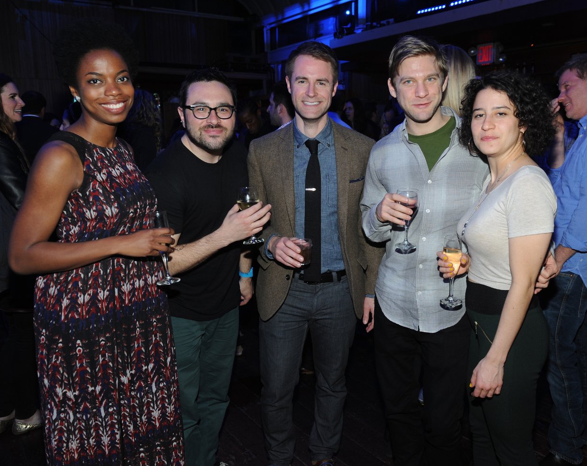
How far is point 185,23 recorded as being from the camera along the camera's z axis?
16848 millimetres

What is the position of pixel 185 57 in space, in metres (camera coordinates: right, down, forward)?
(-3.94, -6.43, 16.99)

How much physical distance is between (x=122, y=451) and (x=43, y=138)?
10.4 feet

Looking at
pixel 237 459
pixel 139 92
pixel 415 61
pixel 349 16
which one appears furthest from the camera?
pixel 349 16

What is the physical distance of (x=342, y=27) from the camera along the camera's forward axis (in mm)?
12892

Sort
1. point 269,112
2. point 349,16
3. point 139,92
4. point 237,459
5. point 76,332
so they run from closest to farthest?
1. point 76,332
2. point 237,459
3. point 139,92
4. point 269,112
5. point 349,16

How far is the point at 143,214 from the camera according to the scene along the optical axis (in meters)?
1.90

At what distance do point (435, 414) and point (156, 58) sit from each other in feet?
55.2

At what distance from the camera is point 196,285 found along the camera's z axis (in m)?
2.19

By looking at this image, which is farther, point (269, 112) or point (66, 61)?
point (269, 112)

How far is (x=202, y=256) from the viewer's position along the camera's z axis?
2072 mm

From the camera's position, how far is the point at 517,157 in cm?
182

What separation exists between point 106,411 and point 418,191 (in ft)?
5.19

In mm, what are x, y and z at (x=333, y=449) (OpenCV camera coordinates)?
(213, 1163, 2507)

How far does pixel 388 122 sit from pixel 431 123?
4.40 meters

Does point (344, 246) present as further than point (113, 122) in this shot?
Yes

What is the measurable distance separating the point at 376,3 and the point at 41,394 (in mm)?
12778

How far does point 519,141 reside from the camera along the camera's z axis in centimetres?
184

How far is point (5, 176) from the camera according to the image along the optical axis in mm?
2600

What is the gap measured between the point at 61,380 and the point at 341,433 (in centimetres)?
157

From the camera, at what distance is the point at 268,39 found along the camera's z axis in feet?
57.1

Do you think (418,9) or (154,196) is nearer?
(154,196)

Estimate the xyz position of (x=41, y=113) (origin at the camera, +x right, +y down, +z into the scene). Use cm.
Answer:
(-287, -136, 531)
